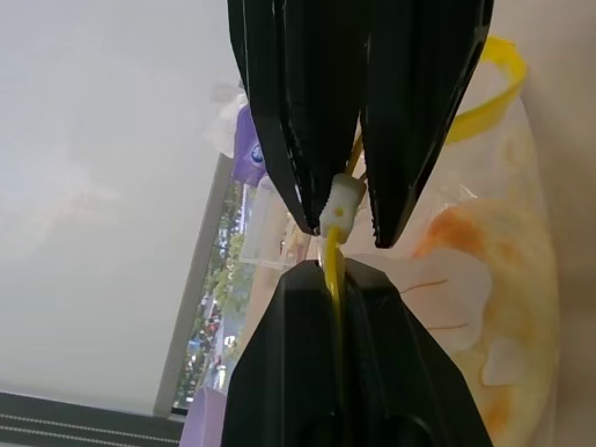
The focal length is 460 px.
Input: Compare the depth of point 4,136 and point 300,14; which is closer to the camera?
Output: Point 300,14.
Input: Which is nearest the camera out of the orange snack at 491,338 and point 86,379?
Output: The orange snack at 491,338.
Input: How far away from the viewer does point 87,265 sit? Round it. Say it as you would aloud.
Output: Sixty-nine centimetres.
